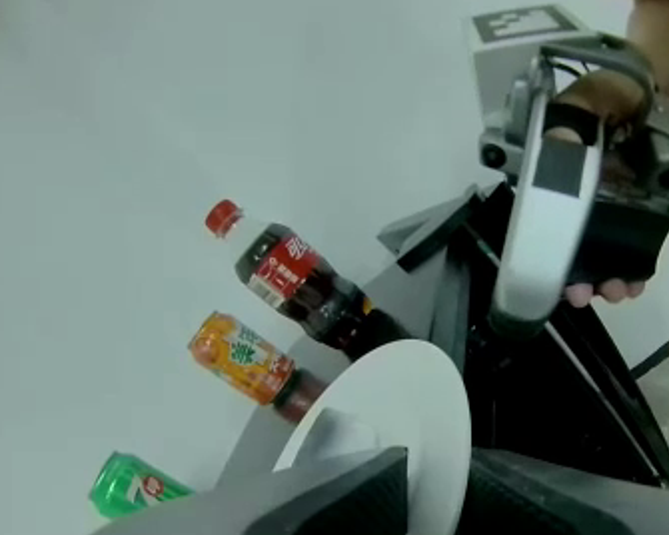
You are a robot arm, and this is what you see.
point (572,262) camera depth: 9 centimetres
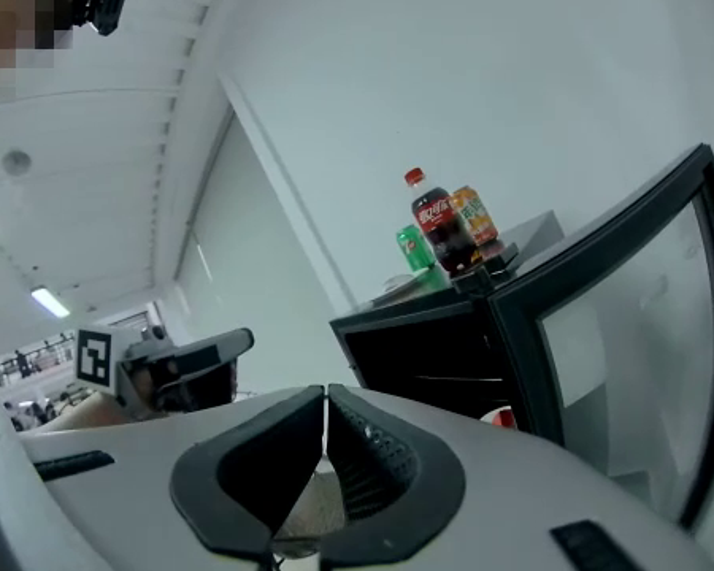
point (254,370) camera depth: 220 centimetres
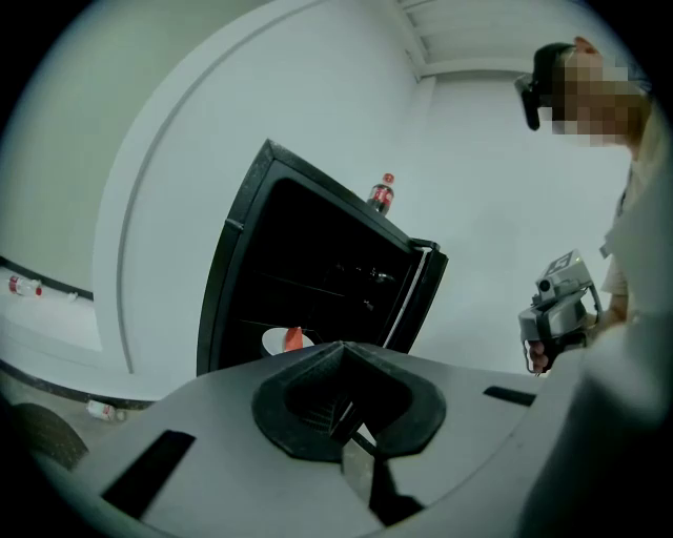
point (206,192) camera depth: 36 centimetres
